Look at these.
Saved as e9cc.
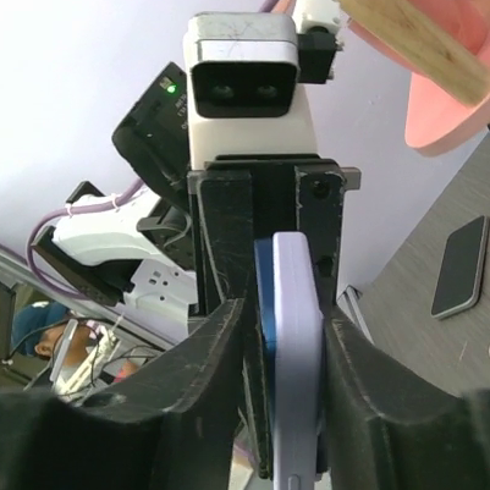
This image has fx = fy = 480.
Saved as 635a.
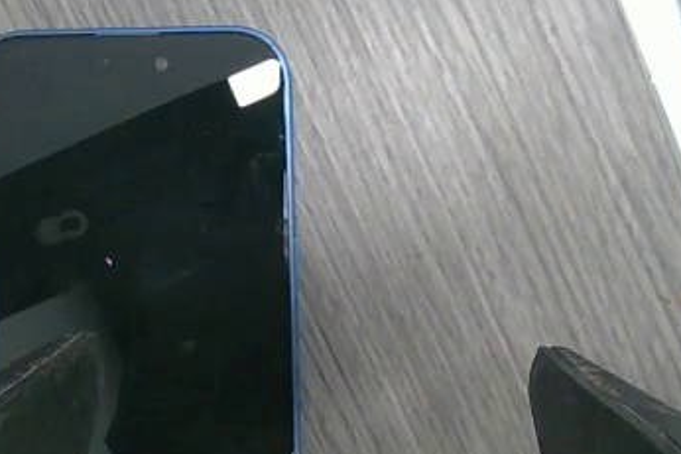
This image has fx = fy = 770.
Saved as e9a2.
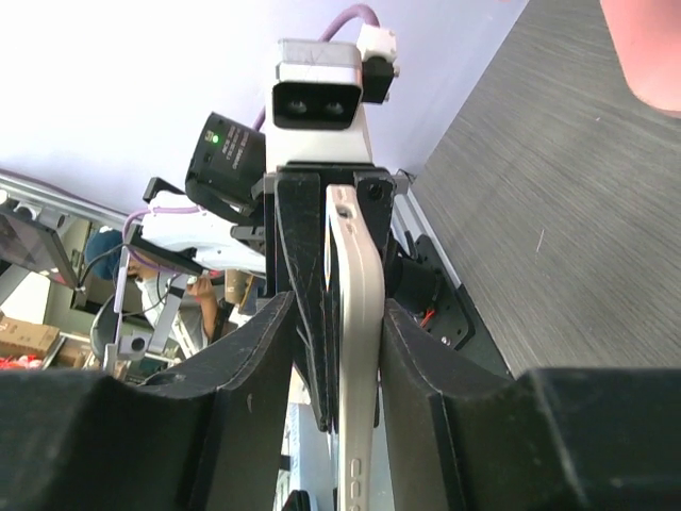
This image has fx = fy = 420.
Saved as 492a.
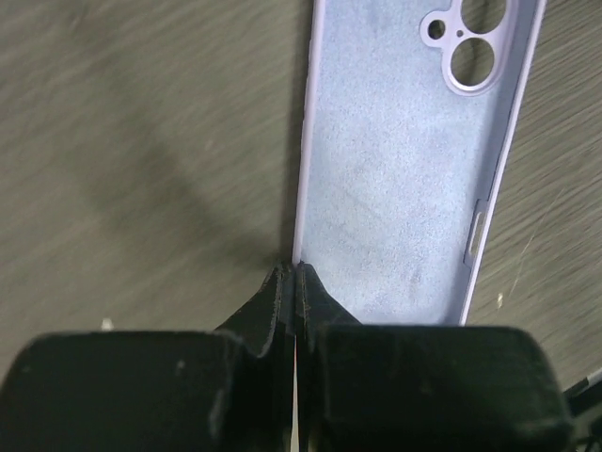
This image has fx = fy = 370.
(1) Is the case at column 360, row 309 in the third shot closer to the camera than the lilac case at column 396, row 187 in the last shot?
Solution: Yep.
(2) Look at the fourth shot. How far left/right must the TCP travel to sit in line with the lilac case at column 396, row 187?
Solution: Right by 0.043 meters.
